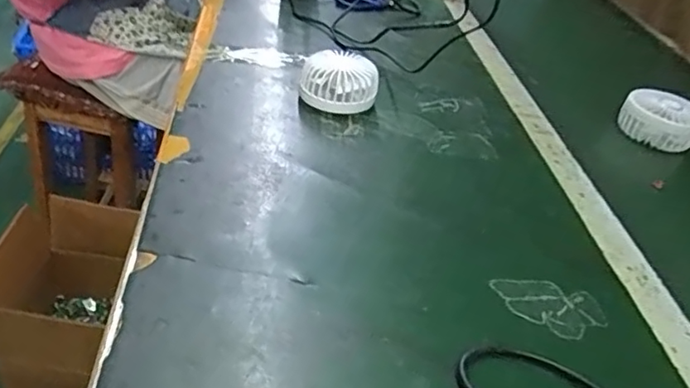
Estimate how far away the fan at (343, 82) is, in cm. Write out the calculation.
Opposite edges: (298, 81), (379, 81)
Real size ≈ 9.4 cm
Size in pixels = 379 - 298 = 81 px
Focal length ≈ 570 px
Depth = focal length · real size / size in pixels = 570 · 9.4 / 81 = 66.1 cm
